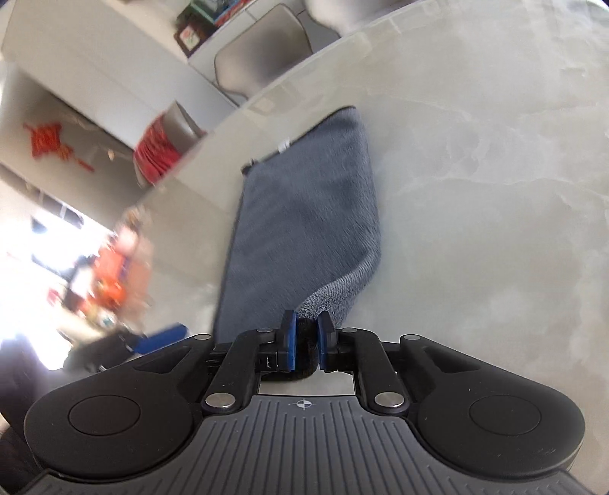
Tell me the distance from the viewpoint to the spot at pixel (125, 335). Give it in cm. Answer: 23.3cm or so.
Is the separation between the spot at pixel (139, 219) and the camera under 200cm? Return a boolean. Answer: True
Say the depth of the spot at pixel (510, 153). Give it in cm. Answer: 16.8cm or so.
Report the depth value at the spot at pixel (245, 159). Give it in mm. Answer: Looks like 456mm.
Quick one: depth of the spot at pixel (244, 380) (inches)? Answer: It's about 2.6in away.
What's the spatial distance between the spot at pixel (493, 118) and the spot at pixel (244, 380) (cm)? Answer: They're about 26.1cm apart.
